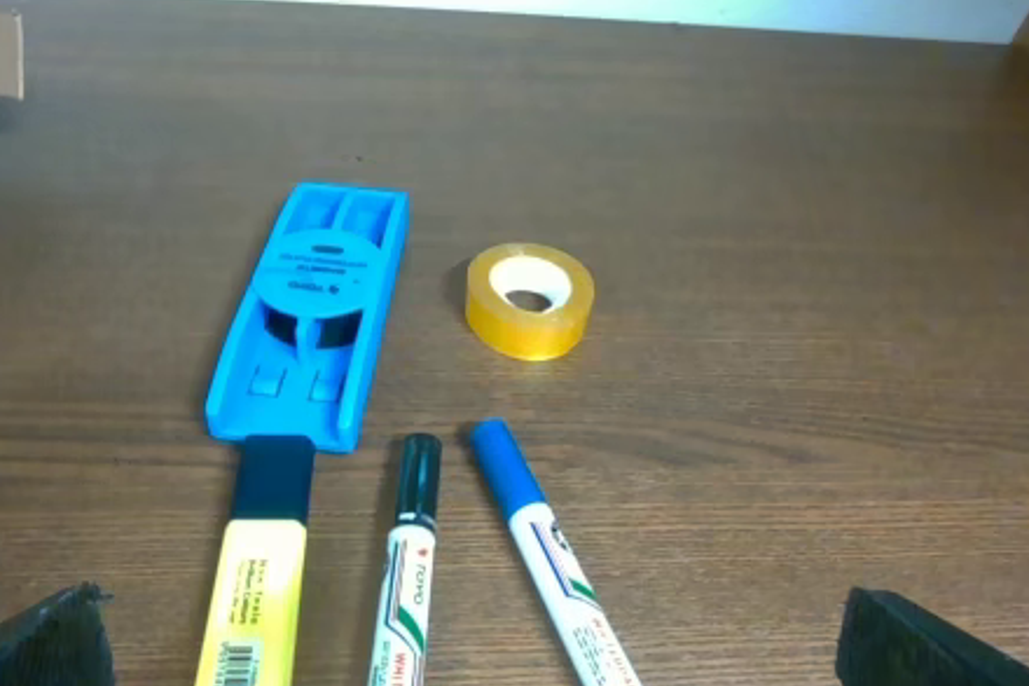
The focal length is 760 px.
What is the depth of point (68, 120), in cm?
41.5
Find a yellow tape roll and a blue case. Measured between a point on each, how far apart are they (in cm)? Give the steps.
Yellow tape roll: pixel (532, 331), depth ≈ 31.0 cm
Blue case: pixel (293, 375), depth ≈ 28.8 cm
Gap across the image ≈ 9.4 cm
Depth gap = 31.0 - 28.8 = 2.2 cm
Total distance = √(gap across the image² + depth gap²) = √(9.4² + 2.2²) = 9.7 cm
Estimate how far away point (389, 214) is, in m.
0.352
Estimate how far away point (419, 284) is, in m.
0.346
